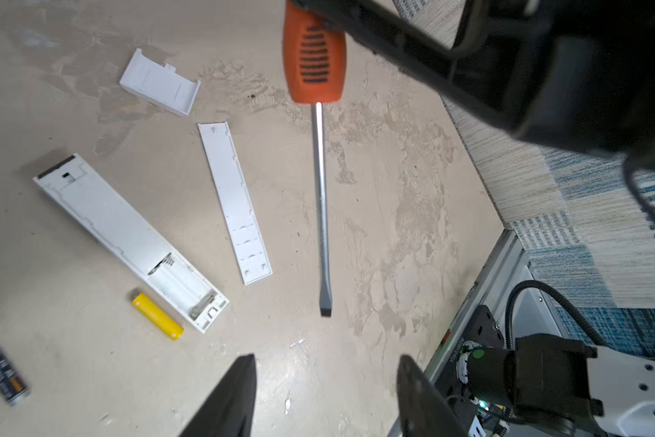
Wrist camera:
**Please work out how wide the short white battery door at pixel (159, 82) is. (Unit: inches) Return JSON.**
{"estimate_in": 1.6}

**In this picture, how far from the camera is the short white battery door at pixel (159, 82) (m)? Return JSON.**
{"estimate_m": 0.271}

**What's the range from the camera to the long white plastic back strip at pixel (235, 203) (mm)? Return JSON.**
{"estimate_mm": 282}

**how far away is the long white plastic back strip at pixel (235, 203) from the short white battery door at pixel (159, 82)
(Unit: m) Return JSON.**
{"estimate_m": 0.125}

